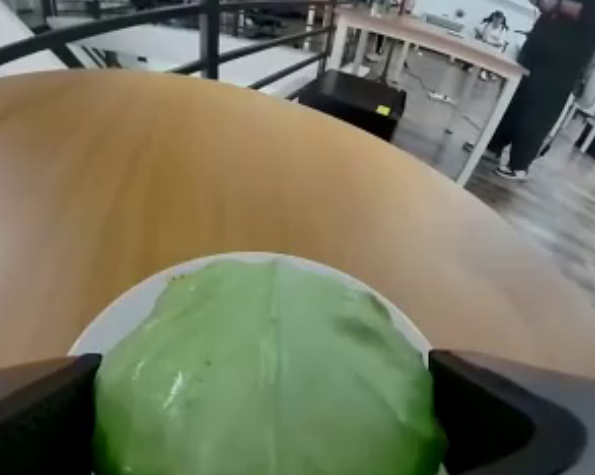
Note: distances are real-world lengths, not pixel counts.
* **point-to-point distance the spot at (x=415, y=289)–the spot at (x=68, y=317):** 17.0 cm.
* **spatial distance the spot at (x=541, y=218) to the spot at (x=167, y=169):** 236.0 cm.
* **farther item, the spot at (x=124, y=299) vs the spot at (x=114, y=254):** The spot at (x=114, y=254).
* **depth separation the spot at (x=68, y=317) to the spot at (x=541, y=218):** 168.1 cm.
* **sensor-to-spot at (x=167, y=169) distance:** 19.4 cm.
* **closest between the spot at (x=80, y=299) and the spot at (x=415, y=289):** The spot at (x=80, y=299).
